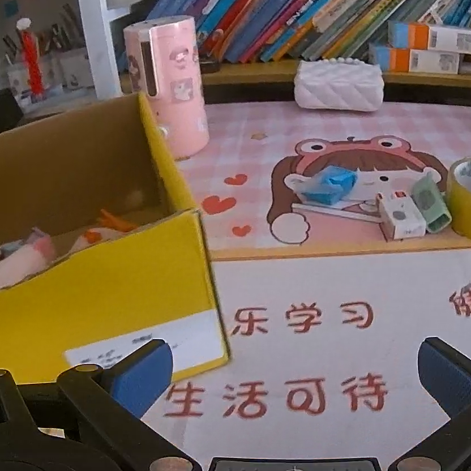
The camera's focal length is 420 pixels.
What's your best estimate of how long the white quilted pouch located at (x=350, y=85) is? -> It comes to about 12.2 cm.
